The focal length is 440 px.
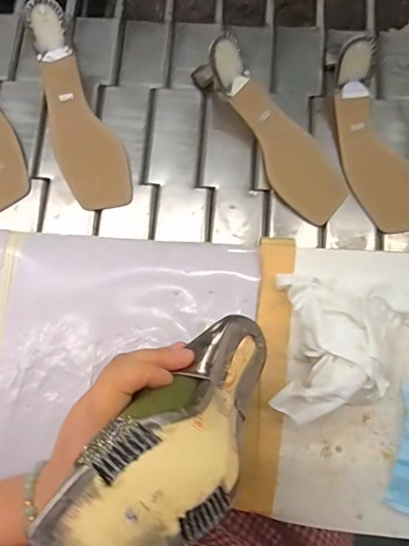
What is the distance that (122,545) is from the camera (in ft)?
0.728

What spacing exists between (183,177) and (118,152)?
0.263 feet

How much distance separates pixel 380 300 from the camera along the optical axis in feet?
1.295

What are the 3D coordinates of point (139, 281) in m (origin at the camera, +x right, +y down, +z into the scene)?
(-0.066, 0.009, 0.439)

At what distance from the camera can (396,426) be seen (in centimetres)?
38.8

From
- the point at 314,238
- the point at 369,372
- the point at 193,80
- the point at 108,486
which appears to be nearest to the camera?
the point at 108,486

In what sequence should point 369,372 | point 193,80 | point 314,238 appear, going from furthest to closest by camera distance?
point 193,80 → point 314,238 → point 369,372

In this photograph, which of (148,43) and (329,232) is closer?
(329,232)

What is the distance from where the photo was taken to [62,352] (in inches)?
16.29

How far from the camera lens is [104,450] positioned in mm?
225

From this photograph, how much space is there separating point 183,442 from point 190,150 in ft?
1.210

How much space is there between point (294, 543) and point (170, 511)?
33.6cm

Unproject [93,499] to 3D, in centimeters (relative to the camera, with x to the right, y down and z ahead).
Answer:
(-5.7, 11.7, 21.8)

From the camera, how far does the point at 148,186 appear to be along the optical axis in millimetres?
513

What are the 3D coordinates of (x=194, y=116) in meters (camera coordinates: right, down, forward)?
(-0.013, -0.186, 0.537)

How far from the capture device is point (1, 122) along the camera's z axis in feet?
1.674

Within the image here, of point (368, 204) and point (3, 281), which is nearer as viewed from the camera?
point (3, 281)

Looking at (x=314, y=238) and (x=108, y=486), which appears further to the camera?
(x=314, y=238)

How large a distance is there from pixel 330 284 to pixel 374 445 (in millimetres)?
150

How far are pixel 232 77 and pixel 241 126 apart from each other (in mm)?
57

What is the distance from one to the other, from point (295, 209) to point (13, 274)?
31.1cm

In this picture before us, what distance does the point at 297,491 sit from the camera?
0.382 metres

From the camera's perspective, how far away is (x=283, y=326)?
1.361 ft
